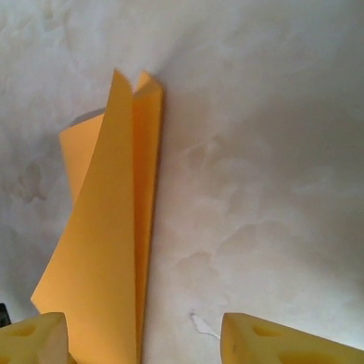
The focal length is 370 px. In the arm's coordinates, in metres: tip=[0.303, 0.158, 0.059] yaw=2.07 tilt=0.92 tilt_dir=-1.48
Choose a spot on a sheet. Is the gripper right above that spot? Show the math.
Sheet: pixel (110, 236)
Going straight down, the gripper lands at: (255, 284)
Gap right in the picture ≈ -0.051 m
Gap up in the picture ≈ 0.011 m
Picture right, in the arm's axes = (cos(yaw), sin(yaw)) = (cos(2.07), sin(2.07)) = (-0.479, 0.878)
Picture up, in the arm's axes = (-sin(yaw), cos(yaw)) = (-0.878, -0.479)
Move = gap right · picture right + gap up · picture up = -0.051 · (-0.479, 0.878) + 0.011 · (-0.878, -0.479) = (0.015, -0.050) m
Goal = tip + move = (0.303, 0.158) + (0.015, -0.050) = (0.318, 0.108) m
Distance to move = √(0.015² + (-0.050)²) = 0.052 m
Lined up (within 0.02 m)? 0.052 ≥ 0.02, so no
